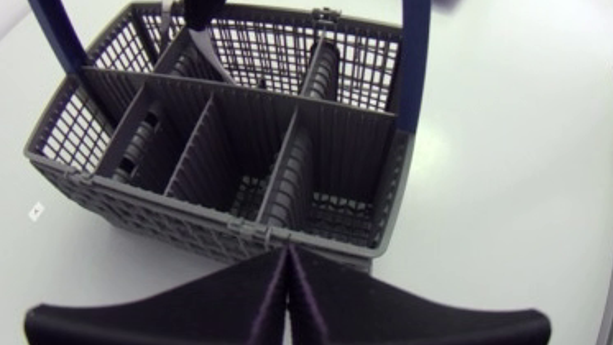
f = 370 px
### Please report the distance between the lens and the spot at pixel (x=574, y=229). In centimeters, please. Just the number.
26.9

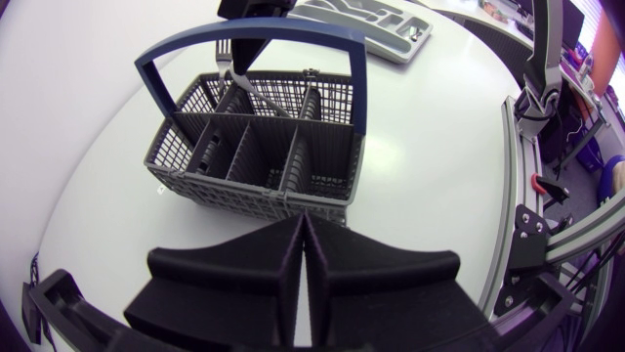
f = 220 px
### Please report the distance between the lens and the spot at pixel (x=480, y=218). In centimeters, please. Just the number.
23.9

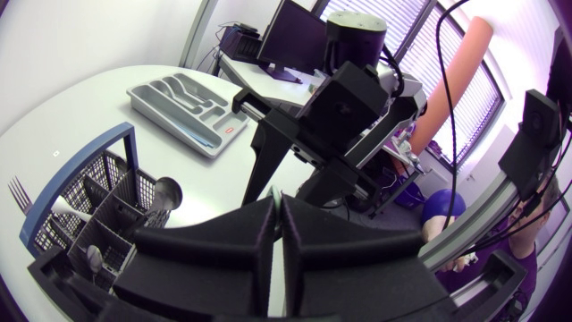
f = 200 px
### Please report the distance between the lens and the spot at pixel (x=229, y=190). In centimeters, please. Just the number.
48.0

